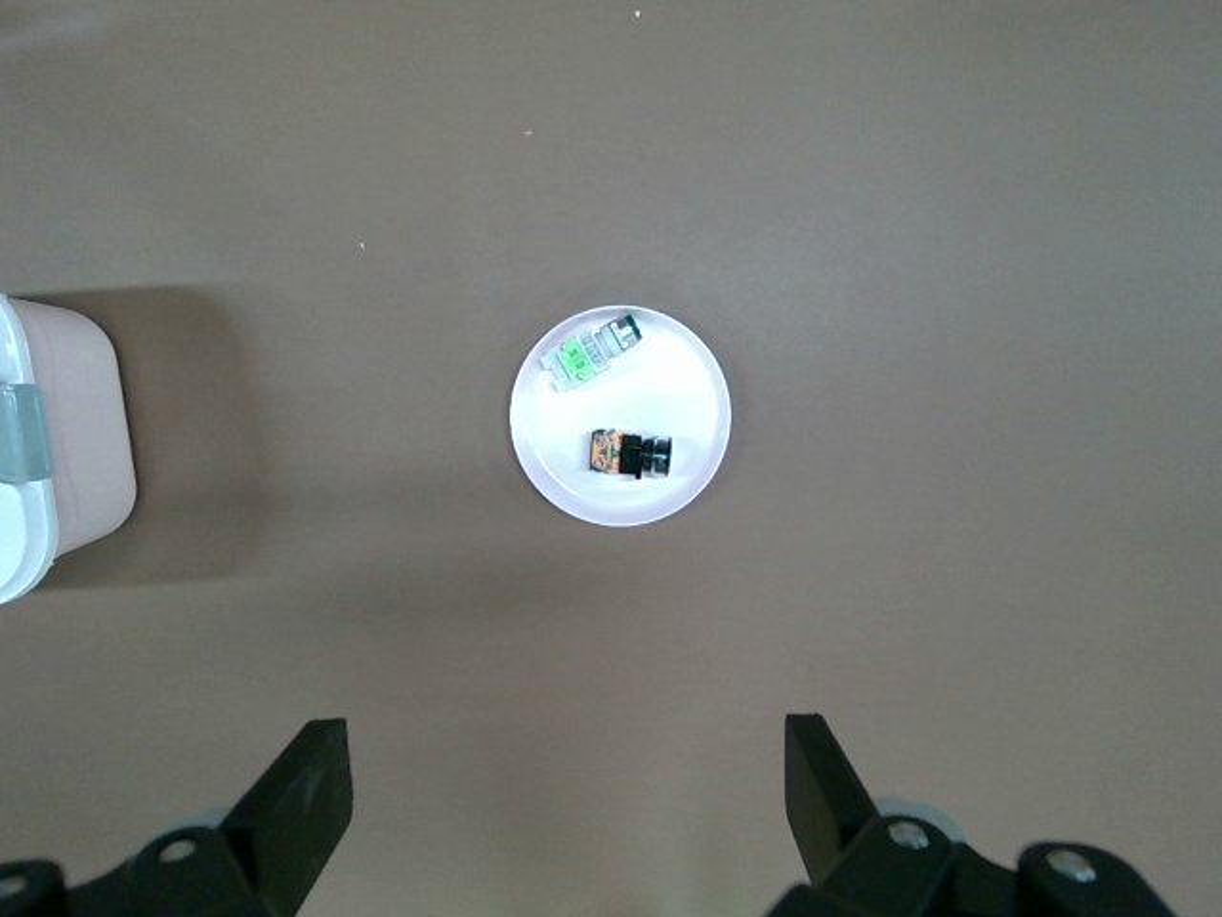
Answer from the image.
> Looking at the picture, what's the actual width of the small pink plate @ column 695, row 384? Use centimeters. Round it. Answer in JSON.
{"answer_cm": 18}
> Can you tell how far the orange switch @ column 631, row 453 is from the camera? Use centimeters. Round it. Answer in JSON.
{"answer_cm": 62}
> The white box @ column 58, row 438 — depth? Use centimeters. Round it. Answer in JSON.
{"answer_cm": 53}
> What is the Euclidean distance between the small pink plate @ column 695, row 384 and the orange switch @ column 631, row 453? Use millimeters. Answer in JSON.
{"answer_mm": 81}
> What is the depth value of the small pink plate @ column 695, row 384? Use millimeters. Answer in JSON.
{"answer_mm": 630}
